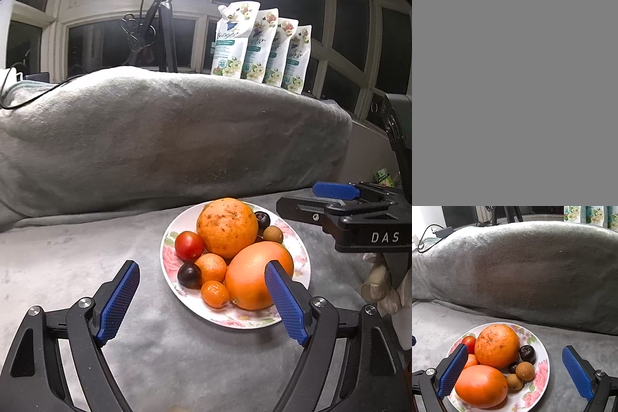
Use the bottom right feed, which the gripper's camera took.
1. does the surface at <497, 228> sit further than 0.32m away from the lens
No
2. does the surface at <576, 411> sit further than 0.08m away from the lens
Yes
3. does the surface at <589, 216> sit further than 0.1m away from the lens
Yes
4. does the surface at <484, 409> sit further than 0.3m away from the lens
No
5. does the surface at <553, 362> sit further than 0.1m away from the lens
Yes
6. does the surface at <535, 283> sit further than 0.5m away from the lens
No
